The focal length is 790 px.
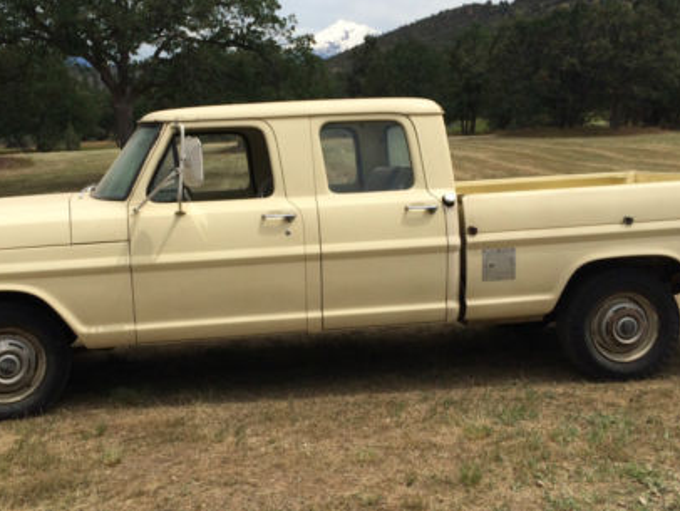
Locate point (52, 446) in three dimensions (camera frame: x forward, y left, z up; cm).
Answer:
(463, 171, -114)

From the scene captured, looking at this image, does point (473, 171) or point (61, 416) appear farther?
point (473, 171)

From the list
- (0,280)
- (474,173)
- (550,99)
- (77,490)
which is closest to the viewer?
(77,490)

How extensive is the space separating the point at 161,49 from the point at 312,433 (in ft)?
71.9

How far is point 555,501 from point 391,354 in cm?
269

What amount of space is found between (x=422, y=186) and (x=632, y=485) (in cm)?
225

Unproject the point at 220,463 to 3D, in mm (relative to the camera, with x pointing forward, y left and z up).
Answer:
(4415, 669, -1158)

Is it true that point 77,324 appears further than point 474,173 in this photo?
No

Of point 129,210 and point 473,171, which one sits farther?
point 473,171

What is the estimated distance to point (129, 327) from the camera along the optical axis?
5055mm

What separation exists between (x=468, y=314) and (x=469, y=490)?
5.45 ft

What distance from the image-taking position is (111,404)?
5357mm

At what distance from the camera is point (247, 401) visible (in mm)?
5430

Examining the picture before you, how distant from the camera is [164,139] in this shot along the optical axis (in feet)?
16.7

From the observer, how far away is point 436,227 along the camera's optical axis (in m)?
5.33

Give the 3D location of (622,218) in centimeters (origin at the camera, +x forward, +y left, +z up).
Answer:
(556, -190, 25)

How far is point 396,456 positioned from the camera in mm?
4487

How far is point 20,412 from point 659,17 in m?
59.3

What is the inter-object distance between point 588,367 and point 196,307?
109 inches

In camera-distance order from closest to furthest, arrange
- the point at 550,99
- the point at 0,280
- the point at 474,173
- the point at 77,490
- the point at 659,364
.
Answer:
1. the point at 77,490
2. the point at 0,280
3. the point at 659,364
4. the point at 474,173
5. the point at 550,99

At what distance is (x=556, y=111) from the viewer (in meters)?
60.3

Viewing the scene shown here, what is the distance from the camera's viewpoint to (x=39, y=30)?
24.3m

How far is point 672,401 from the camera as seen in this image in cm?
536
